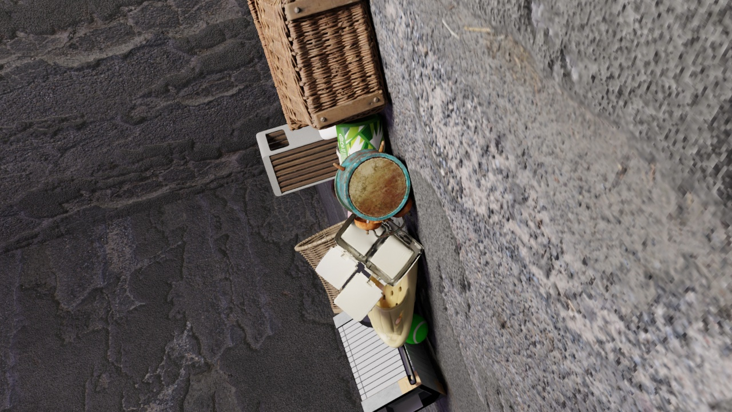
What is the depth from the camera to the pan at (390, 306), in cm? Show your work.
Edge pixels: (414, 263), (413, 384)
True size across the line of sight ≈ 26.5 cm
Size in the image = √((414 − 413)² + (384 − 263)²) = 121 px
Focal length ≈ 520 px
Distance from the camera = focal length × true size ÷ size in the image = 520 × 26.5 ÷ 121 = 113.9 cm
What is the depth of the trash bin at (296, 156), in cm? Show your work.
Edge pixels: (263, 165), (336, 142)
True size across the line of sight ≈ 18.3 cm
Size in the image = √((336 − 263)² + (165 − 142)²) = 77 px
Distance from the camera = focal length × true size ÷ size in the image = 520 × 18.3 ÷ 77 = 123.6 cm
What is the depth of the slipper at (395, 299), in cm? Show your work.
Edge pixels: (415, 262), (400, 347)
True size across the line of sight ≈ 17.0 cm
Size in the image = √((415 − 400)² + (347 − 262)²) = 86 px
Distance from the camera = focal length × true size ÷ size in the image = 520 × 17.0 ÷ 86 = 102.8 cm
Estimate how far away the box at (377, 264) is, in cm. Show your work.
Edge pixels: (400, 226), (334, 302)
True size across the line of sight ≈ 18.4 cm
Size in the image = √((400 − 334)² + (302 − 226)²) = 101 px
Distance from the camera = focal length × true size ÷ size in the image = 520 × 18.4 ÷ 101 = 94.7 cm
